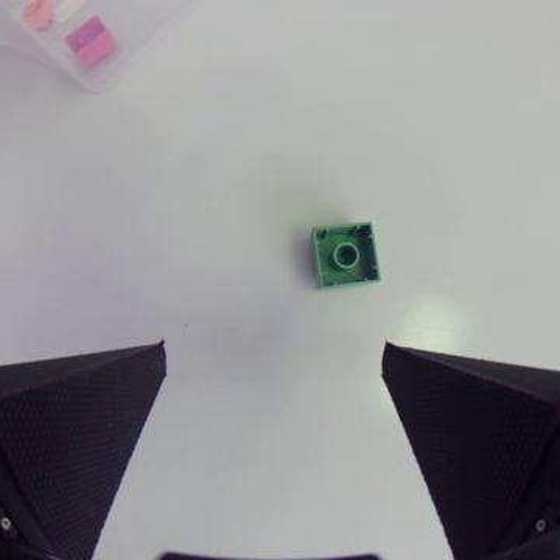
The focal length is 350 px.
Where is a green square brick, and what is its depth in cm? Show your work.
Position in the image: (346, 259)
Endpoints: (314, 258), (376, 250)
Apparent span = √((376 − 314)² + (258 − 250)²) = 63 px
True span ≈ 3.3 cm
Depth = focal length × true span / apparent span = 350 × 3.3 / 63 = 18.3 cm
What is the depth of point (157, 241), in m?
0.203
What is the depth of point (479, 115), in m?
0.212
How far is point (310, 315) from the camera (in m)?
0.196
